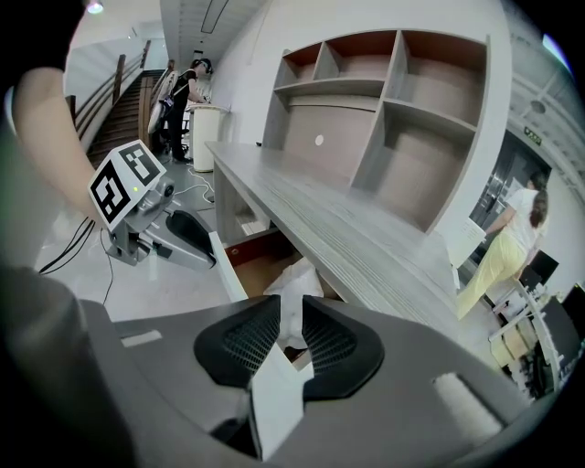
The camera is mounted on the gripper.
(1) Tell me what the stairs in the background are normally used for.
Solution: Walking between floors
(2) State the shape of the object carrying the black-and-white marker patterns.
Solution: A cube
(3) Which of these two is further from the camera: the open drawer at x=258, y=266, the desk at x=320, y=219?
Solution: The open drawer
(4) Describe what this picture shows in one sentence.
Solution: A wide-angle view from a gripper shows a desk with an open drawer and a hutch of empty shelves, another gripper with black-and-white markers at the left, and people in the background.
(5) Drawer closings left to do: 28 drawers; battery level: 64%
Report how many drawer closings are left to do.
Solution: 28 drawers
